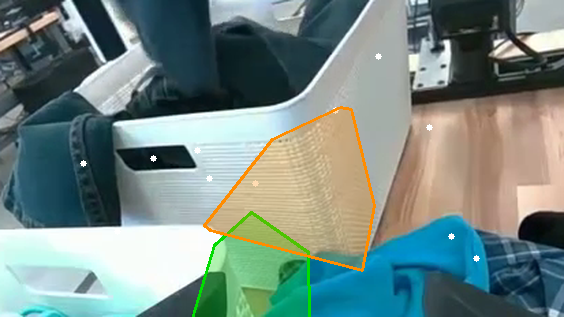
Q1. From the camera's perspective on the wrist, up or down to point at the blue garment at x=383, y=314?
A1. Down.

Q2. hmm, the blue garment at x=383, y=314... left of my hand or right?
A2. Right.

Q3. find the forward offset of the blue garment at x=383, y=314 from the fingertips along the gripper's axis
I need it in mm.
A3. Roughly 190 millimeters.

